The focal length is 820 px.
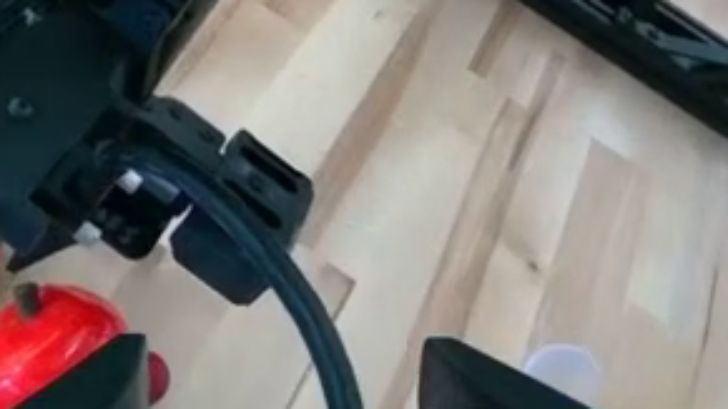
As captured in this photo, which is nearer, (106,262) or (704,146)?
(106,262)

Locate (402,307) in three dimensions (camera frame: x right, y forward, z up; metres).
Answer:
(0.016, 0.388, -0.048)

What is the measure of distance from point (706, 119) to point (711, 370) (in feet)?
0.650

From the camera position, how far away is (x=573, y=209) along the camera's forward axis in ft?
1.586

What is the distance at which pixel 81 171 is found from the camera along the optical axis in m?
0.181

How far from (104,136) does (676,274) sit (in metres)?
0.391

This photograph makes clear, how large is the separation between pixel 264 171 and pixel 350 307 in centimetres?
13.5

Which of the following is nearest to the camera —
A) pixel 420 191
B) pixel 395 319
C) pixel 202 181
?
pixel 202 181

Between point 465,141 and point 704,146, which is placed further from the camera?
point 704,146

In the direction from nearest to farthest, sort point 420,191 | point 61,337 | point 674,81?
1. point 61,337
2. point 420,191
3. point 674,81

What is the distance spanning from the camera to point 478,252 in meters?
0.429

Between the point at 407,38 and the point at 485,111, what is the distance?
2.48 inches

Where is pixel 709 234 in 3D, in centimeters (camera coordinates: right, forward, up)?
(20.1, 52.7, -1.9)

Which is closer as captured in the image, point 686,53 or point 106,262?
point 106,262

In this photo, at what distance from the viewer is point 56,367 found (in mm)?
242

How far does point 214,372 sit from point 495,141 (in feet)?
0.766

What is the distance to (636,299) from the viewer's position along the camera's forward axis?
46.5 cm

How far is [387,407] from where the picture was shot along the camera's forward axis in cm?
35.3

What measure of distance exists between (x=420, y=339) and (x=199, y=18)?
21.2 centimetres

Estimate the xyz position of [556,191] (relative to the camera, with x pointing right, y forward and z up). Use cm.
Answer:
(10.4, 48.4, 0.7)

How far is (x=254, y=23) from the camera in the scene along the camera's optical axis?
447 mm

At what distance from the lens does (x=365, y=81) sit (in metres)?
0.463

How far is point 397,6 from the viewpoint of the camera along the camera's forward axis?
1.687ft
